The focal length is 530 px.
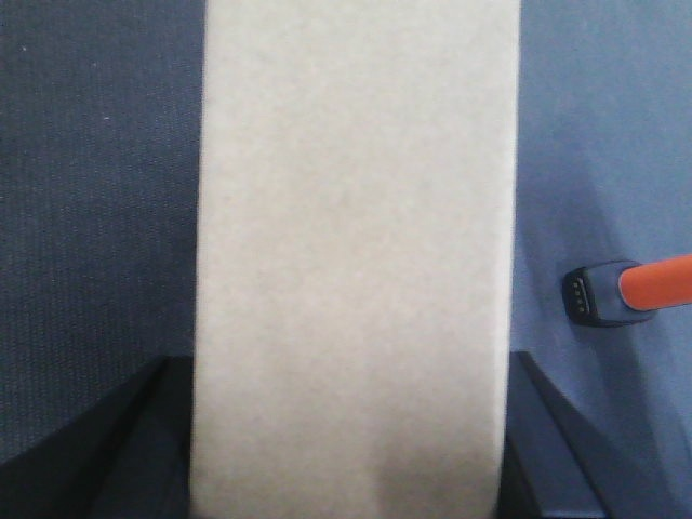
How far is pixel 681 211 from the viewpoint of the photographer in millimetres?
452

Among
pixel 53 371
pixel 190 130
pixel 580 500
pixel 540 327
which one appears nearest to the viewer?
pixel 580 500

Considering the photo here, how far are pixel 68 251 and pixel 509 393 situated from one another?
218mm

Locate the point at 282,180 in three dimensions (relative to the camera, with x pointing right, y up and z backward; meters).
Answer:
(-0.007, 0.008, -0.071)

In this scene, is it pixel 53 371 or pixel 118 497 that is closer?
pixel 118 497

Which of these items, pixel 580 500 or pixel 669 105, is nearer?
pixel 580 500

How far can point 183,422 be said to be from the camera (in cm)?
7.7

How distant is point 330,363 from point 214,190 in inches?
1.10

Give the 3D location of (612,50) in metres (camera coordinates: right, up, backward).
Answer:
(0.224, 0.150, -0.429)

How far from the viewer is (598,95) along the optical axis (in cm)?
44.2

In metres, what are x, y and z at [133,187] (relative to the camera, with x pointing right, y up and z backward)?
(-0.098, 0.025, -0.265)

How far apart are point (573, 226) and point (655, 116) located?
17.8 centimetres

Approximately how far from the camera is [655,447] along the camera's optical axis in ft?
1.171

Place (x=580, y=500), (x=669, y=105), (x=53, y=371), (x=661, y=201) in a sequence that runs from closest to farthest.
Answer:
1. (x=580, y=500)
2. (x=53, y=371)
3. (x=661, y=201)
4. (x=669, y=105)

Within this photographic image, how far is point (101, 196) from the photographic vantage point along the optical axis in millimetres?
256

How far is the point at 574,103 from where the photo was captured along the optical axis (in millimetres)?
424

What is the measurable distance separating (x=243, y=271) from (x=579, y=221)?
0.369 m

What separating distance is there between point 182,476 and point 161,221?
210 mm

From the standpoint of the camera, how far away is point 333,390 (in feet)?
0.234

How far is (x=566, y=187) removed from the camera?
0.391 metres

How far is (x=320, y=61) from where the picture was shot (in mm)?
71

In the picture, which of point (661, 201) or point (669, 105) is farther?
point (669, 105)

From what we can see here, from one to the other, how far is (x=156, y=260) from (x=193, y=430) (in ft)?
0.655
